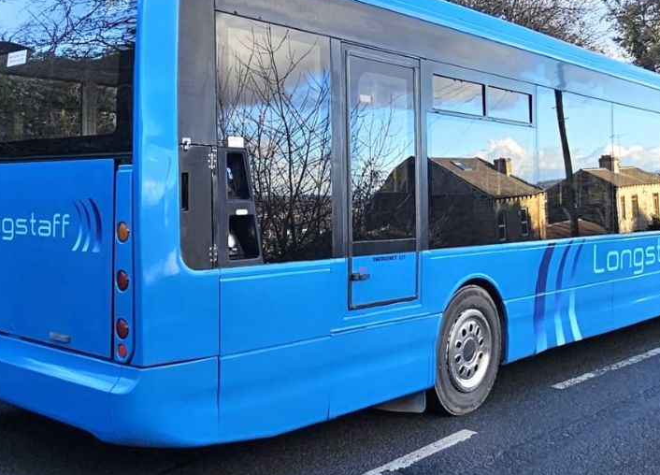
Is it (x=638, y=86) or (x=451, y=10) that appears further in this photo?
(x=638, y=86)

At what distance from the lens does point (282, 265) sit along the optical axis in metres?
3.83

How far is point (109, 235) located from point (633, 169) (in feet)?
18.7

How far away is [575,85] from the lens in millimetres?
6396

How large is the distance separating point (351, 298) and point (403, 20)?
189 cm

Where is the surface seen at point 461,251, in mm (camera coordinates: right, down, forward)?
(939, 95, 5088)

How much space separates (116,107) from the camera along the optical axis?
3.44m

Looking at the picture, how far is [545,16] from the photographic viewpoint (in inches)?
623

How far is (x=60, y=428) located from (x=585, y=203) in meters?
4.74

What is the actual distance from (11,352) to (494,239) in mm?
3393

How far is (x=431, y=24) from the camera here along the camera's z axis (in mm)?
4910

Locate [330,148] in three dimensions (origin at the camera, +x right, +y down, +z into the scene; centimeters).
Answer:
(0, -52, 415)

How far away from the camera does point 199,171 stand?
3462 mm

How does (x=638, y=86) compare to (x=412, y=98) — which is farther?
(x=638, y=86)

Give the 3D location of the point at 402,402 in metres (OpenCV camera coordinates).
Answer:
(0.51, 1.16, 5.06)

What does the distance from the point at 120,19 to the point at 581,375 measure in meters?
5.07

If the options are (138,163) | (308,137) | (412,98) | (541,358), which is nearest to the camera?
(138,163)

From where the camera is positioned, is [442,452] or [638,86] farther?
[638,86]

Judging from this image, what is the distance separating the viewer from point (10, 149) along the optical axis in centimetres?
407

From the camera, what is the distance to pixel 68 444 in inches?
182

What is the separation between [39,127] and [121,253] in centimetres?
104

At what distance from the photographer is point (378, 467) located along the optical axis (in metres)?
4.32

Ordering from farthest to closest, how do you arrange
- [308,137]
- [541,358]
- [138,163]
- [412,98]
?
1. [541,358]
2. [412,98]
3. [308,137]
4. [138,163]
